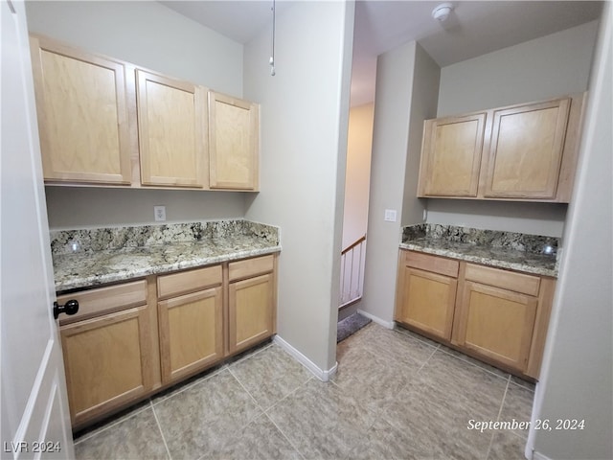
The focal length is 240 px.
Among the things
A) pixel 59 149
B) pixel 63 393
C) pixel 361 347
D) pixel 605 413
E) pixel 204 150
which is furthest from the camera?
pixel 361 347

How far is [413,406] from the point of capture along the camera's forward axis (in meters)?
1.56

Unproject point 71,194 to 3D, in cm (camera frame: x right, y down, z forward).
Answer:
(-154, -24, 158)

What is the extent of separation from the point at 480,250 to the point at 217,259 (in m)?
2.20

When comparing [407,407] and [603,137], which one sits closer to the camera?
[603,137]

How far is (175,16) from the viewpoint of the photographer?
1862mm

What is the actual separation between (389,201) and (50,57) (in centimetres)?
251

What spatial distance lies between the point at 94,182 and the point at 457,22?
2.79 m

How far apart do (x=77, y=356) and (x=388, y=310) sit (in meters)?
2.39

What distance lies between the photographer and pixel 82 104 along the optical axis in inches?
53.7

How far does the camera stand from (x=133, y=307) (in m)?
1.39

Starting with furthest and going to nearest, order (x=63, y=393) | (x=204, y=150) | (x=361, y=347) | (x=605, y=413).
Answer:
(x=361, y=347)
(x=204, y=150)
(x=605, y=413)
(x=63, y=393)

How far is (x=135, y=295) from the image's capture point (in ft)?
4.55

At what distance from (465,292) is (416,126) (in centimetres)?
155

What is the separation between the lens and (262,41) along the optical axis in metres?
2.04

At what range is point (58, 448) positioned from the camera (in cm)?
72

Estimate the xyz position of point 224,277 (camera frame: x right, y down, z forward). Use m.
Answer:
(-0.59, 0.34, 1.75)

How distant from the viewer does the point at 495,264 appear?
72.0 inches

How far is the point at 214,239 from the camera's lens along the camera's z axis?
2248 mm

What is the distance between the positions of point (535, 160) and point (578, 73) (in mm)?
777

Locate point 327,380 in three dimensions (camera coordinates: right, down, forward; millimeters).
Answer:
(151, 1104, 1766)

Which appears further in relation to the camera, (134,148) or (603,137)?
(134,148)

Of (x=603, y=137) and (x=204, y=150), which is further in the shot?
(x=204, y=150)
